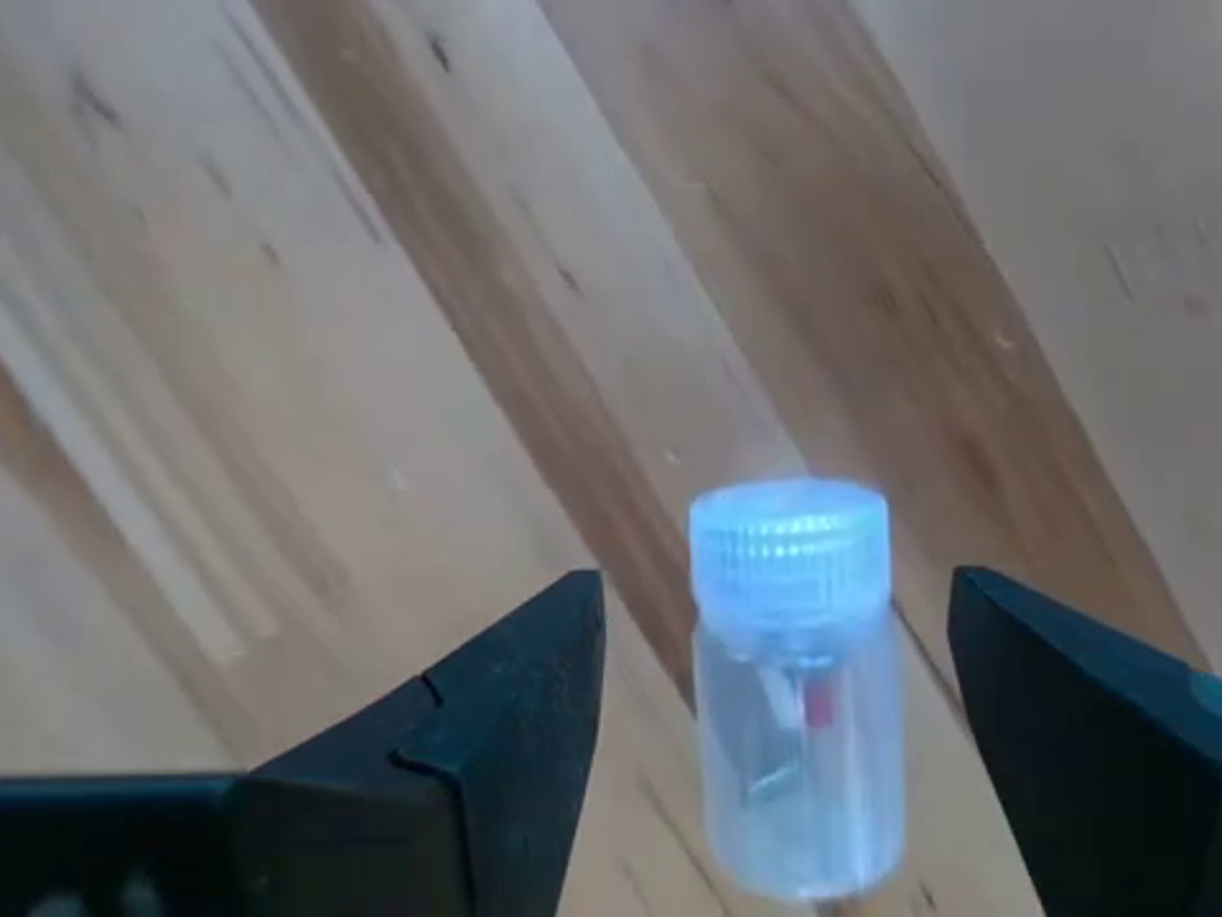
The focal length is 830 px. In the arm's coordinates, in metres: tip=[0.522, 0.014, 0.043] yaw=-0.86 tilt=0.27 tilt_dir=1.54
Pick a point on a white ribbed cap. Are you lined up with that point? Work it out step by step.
White ribbed cap: pixel (790, 551)
Going straight down, the gripper lands at: (796, 574)
Error right in the image: about -0.001 m
Error up in the image: about 0.003 m
Image right, in the arm's axes = (cos(yaw), sin(yaw)) = (cos(-0.86), sin(-0.86)) = (0.652, -0.758)
Image up, in the arm's axes = (-sin(yaw), cos(yaw)) = (0.758, 0.652)
Move = error right * image right + error up * image up = -0.001 * (0.652, -0.758) + 0.003 * (0.758, 0.652) = (0.002, 0.003) m
New position = tip + move = (0.522, 0.014) + (0.002, 0.003) = (0.524, 0.017) m
Distance to move = sqrt(0.002^2 + 0.003^2) = 0.004 m
Lined up (within 0.02 m)? 0.004 < 0.02, so yes
